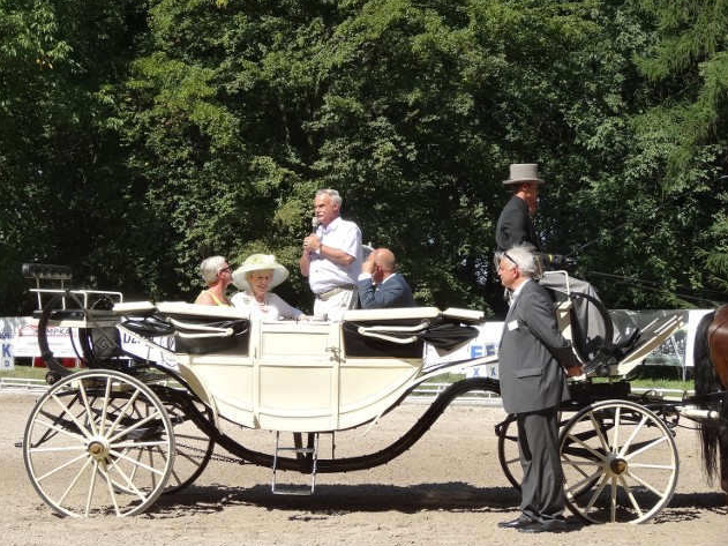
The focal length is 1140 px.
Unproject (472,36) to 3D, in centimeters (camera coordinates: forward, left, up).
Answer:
(2742, -261, 568)

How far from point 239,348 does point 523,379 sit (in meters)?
1.91

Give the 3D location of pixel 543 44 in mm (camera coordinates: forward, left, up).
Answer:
(29059, -4582, 5816)

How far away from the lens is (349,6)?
27.1 meters

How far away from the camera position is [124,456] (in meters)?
7.54

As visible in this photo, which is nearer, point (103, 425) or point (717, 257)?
point (103, 425)

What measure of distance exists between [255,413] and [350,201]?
63.5 feet

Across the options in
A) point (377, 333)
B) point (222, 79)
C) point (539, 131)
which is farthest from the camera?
point (539, 131)

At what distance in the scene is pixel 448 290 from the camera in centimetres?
2820

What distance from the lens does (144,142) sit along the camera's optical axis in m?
29.0

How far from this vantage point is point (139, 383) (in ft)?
24.7

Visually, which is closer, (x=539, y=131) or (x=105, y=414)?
(x=105, y=414)

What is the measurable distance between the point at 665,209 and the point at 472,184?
5.05 m

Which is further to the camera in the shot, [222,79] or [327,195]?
[222,79]

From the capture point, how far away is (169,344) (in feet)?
49.7

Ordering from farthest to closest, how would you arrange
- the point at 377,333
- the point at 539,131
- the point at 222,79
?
the point at 539,131 → the point at 222,79 → the point at 377,333

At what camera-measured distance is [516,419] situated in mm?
7408

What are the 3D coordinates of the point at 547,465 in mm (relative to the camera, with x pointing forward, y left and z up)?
(7119, -1144, -1202)

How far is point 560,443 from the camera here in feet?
24.0

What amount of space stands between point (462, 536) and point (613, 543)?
888mm

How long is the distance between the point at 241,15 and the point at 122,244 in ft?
22.3

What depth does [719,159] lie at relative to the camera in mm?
29659

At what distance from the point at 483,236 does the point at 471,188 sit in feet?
5.32
